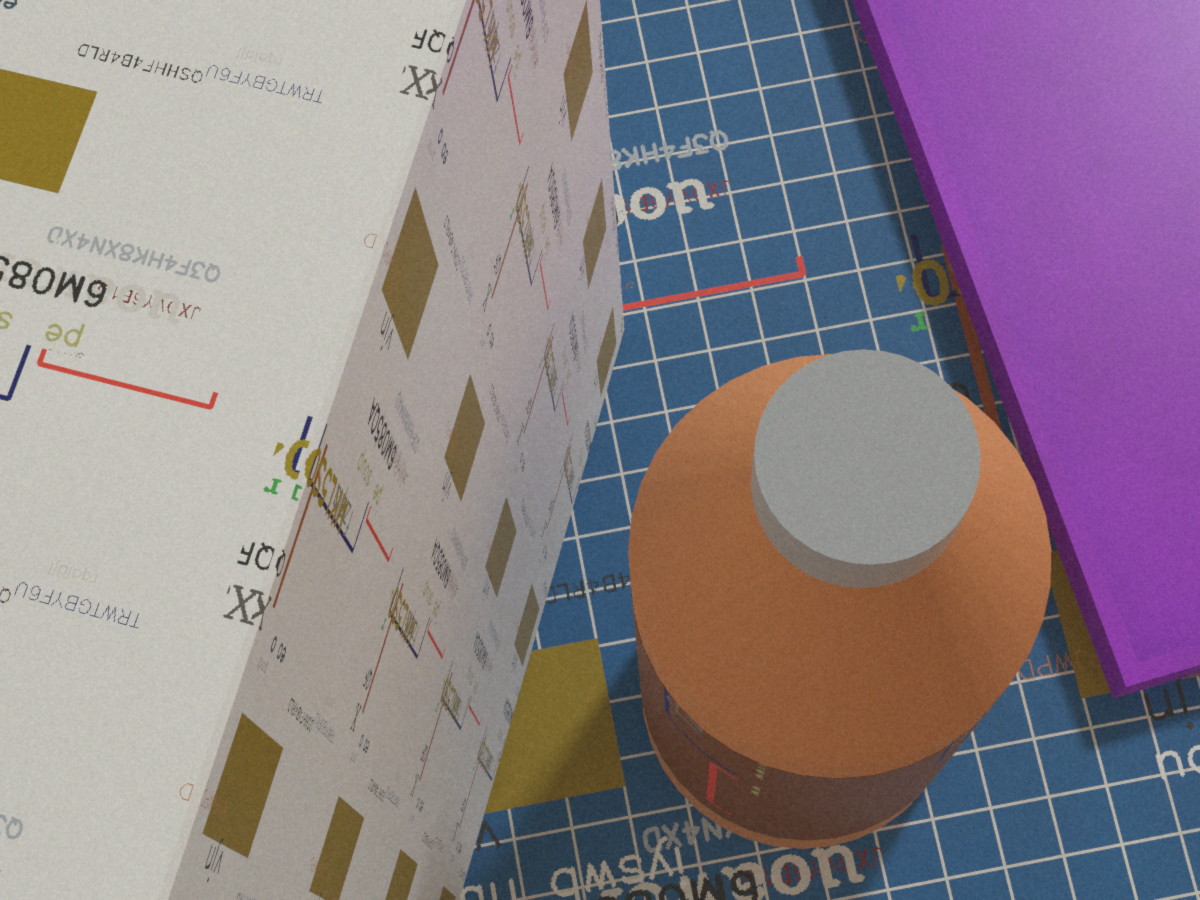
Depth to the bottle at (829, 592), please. ~28.2 centimeters.
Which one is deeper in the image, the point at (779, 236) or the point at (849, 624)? The point at (779, 236).
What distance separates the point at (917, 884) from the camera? ~41.1 centimeters.
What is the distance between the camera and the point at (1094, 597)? ~41.4 centimeters.
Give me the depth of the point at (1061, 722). ~42.0 centimeters.
